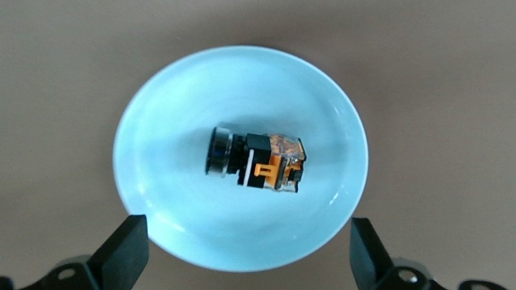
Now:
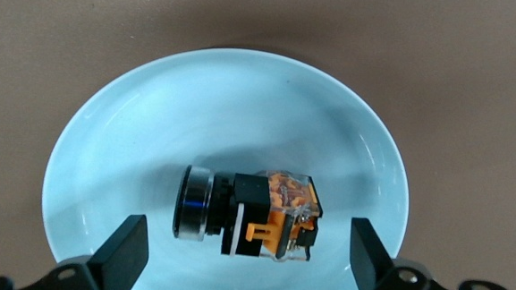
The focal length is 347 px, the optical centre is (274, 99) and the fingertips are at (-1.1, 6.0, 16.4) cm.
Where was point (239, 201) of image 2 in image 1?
[250, 148]
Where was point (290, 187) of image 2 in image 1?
[285, 143]
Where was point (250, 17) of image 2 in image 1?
[259, 25]
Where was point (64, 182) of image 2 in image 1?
[129, 138]
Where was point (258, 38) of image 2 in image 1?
[264, 39]
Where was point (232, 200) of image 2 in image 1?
[245, 147]
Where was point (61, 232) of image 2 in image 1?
[125, 174]
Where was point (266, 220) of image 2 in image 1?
[268, 162]
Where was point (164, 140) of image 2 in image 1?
[198, 109]
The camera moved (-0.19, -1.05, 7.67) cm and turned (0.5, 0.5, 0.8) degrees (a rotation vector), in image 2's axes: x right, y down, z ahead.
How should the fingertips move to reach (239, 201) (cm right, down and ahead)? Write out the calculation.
Match in image 1: (250, 148)
Lens distortion: small
Without the rotation = (250, 148) rotated by (-0.5, -0.5, -0.8) degrees = (248, 151)
Shift in y = 151 − 201 = -50 px
Pixels from centre = 151 − 99 = 52 px
Depth = (focal length × move down − pixels from centre × move ahead) / shift = (347 × (-1.05) − 52 × 7.67) / (-50) = (-364.35 − 398.84) / (-50) = -763.19 / (-50) = 15.3 cm
Right of the camera = (x − centre x) × depth / focal length = (239 − 274) × 15.3 / 347 = -1.5 cm
Down from the camera = (y − centre y) × depth / focal length = (201 − 99) × 15.3 / 347 = 4.5 cm
Offset = (right, down, depth) − fingertips = (-1.5, 4.5, 15.3) − (-1.1, 6.0, 16.4) = (-0.4, -1.5, -1.1) cm
Between the fingers? maybe
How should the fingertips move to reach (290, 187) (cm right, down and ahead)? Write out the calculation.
Match in image 1: (285, 143)
Lens distortion: small
Without the rotation = (285, 143) rotated by (-0.5, -0.5, -0.8) degrees = (283, 146)
Shift in y = 146 − 187 = -41 px
Pixels from centre = 146 − 99 = 47 px
Depth = (focal length × move down − pixels from centre × move ahead) / shift = (347 × (-1.05) − 47 × 7.67) / (-41) = (-364.35 − 360.49) / (-41) = -724.84 / (-41) = 17.7 cm
Right of the camera = (x − centre x) × depth / focal length = (290 − 274) × 17.7 / 347 = 0.8 cm
Down from the camera = (y − centre y) × depth / focal length = (187 − 99) × 17.7 / 347 = 4.5 cm
Offset = (right, down, depth) − fingertips = (0.8, 4.5, 17.7) − (-1.1, 6.0, 16.4) = (1.9, -1.5, 1.3) cm
Between the fingers? maybe
